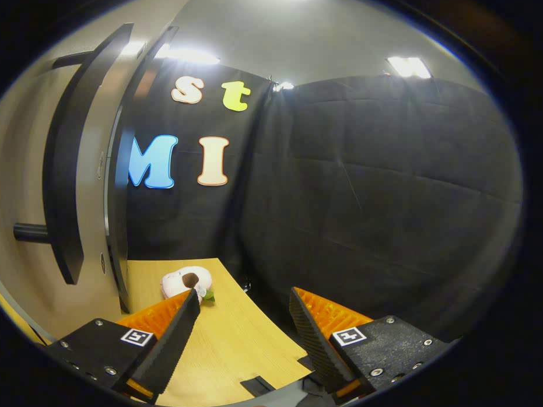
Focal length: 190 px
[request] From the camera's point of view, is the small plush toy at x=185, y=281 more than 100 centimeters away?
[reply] no
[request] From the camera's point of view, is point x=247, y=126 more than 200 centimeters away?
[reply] no
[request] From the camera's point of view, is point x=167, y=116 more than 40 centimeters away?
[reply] yes
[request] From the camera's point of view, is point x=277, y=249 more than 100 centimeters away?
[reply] no
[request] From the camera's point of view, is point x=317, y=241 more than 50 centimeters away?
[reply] yes
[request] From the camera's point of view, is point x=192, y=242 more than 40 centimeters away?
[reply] yes
